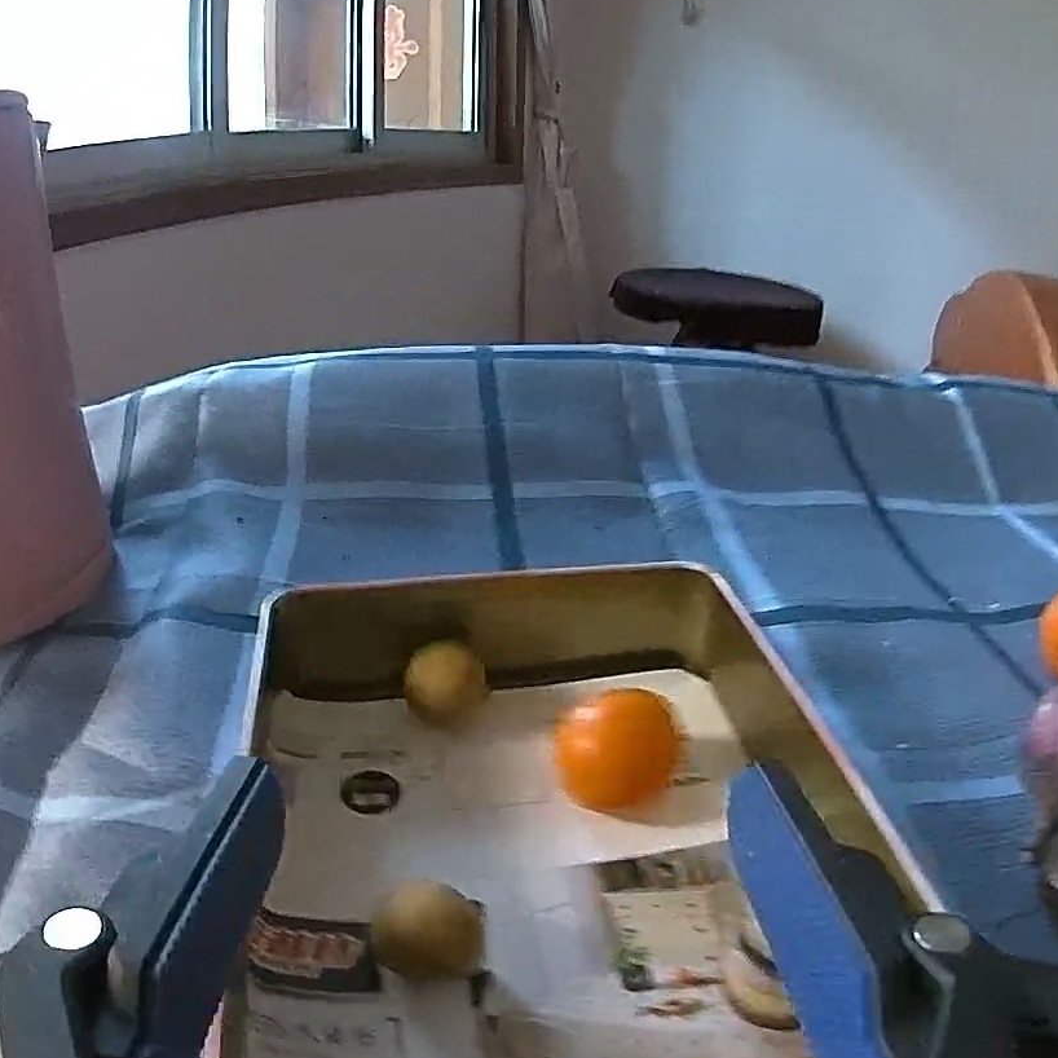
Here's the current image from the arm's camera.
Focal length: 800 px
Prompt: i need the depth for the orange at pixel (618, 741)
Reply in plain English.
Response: About 21.7 centimetres from the camera.

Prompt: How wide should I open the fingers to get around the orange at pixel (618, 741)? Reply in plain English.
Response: Best guess: 3.7 centimetres.

